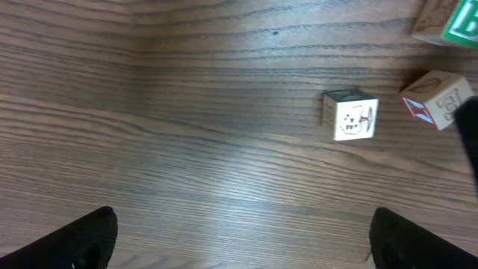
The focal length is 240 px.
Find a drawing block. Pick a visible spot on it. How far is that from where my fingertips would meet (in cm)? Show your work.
Where the fingertips would meet: at (238, 220), depth ≈ 9.5 cm
Drawing block: at (349, 105), depth ≈ 17.3 cm
Forward = object depth - fingertip depth = 17.3 - 9.5 = 7.8 cm
Right of the fingertips ≈ 7.9 cm
Down from the fingertips ≈ -5.5 cm
Distance = √(forward² + right² + down²) = √(7.8² + 7.9² + (-5.5)²) = 12.4 cm
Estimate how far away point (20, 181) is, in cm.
22.1
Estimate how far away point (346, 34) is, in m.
0.182
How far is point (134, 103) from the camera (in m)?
0.197
